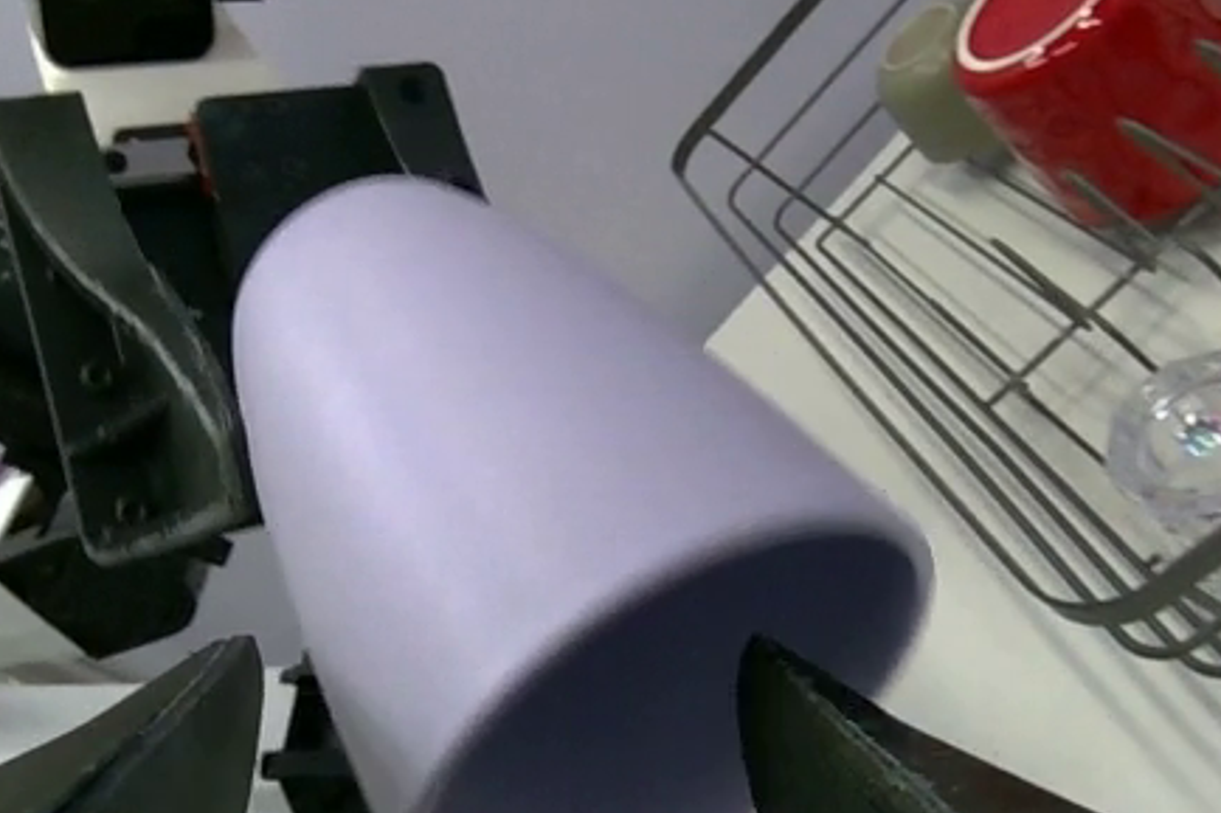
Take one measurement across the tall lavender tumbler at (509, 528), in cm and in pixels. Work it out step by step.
Physical span ≈ 6.9 cm
Edge pixels: (331, 707), (691, 346)
Span in the image = sqrt((691 - 331)^2 + (707 - 346)^2) = 510 px
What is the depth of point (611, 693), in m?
0.17
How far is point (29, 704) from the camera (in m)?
0.49
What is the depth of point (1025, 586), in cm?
40.0
